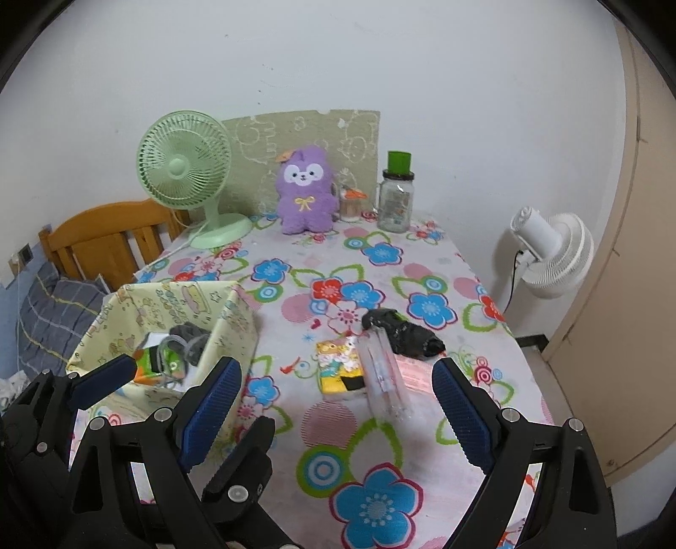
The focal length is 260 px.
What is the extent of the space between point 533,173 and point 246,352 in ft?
3.045

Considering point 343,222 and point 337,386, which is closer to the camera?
point 337,386

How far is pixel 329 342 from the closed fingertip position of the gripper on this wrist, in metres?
0.178

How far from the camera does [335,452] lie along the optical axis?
0.220 meters

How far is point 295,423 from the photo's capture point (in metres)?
0.246

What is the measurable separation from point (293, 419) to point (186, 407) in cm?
20.1

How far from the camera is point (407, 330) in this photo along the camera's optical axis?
31.0cm

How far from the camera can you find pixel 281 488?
18.8 centimetres

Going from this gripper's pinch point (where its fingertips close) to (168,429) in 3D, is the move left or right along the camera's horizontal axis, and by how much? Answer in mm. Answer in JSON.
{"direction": "left", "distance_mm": 56}

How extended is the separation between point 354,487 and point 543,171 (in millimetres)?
970

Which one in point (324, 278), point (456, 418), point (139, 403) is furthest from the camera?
point (324, 278)

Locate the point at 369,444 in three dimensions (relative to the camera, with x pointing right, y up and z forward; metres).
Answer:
(0.034, -0.155, 0.227)

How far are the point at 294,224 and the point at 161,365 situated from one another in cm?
41.6

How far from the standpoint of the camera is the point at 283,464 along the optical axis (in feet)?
0.684

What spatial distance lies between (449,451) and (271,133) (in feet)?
2.385

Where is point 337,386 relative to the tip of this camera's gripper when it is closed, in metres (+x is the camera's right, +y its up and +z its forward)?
(0.001, -0.064, 0.129)

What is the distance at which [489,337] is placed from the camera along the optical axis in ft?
1.084

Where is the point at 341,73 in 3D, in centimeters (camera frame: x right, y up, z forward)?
(1.3, 52.8, 47.3)

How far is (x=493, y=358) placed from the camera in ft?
0.983

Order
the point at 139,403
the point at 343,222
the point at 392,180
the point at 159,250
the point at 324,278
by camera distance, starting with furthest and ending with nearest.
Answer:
the point at 159,250
the point at 343,222
the point at 392,180
the point at 324,278
the point at 139,403

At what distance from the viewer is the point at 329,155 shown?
61.1 centimetres

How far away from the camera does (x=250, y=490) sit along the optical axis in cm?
6.6

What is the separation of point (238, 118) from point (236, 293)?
0.536 m

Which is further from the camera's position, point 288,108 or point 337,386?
point 288,108

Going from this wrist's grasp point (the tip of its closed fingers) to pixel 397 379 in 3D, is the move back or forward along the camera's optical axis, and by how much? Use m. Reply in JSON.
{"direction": "forward", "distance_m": 0.110}

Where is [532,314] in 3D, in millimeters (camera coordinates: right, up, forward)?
(945, -120, 986)

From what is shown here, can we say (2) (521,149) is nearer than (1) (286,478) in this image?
No
